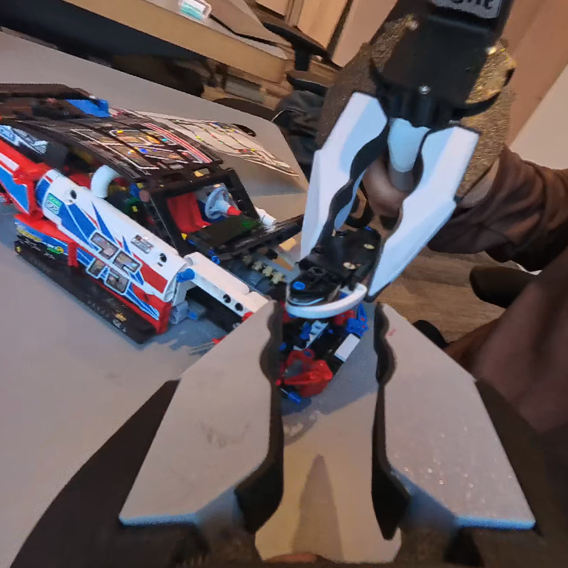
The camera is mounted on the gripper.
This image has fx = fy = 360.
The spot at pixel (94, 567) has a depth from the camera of 5cm.
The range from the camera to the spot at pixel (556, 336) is 21cm.
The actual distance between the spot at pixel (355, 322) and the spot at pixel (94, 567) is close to 21cm.
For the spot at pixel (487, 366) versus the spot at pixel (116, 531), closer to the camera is the spot at pixel (116, 531).
